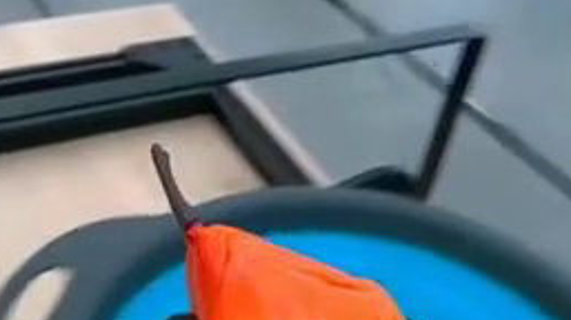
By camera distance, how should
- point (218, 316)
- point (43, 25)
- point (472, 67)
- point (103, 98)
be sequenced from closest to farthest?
point (218, 316)
point (472, 67)
point (103, 98)
point (43, 25)

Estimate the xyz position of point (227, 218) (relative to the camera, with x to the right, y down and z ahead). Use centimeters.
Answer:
(-2.2, 2.2, 26.9)

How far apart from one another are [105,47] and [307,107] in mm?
1601

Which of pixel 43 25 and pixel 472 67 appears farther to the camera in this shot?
pixel 43 25

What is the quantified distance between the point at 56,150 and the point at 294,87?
179.1 centimetres

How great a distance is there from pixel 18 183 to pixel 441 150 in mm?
271

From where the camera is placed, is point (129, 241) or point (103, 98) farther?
point (103, 98)

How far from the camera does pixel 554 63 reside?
104.27 inches

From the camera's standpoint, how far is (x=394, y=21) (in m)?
2.745

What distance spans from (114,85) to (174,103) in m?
0.046

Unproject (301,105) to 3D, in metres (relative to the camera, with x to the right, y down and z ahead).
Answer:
(0.040, -0.157, 2.178)

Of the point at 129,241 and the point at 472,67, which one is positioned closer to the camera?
the point at 129,241

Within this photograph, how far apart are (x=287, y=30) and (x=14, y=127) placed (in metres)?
2.155

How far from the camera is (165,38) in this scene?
0.601 meters

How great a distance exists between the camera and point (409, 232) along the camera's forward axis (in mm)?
286

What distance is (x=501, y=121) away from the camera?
90.12 inches

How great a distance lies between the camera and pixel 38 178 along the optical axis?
46.2 cm

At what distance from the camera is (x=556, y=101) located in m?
2.429

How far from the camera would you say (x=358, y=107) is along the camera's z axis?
87.60 inches

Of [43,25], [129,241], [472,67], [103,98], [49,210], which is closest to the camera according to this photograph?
[129,241]

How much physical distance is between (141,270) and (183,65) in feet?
1.098

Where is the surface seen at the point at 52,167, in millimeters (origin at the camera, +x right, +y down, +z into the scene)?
(-156, 5, 473)

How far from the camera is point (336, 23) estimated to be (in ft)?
8.743
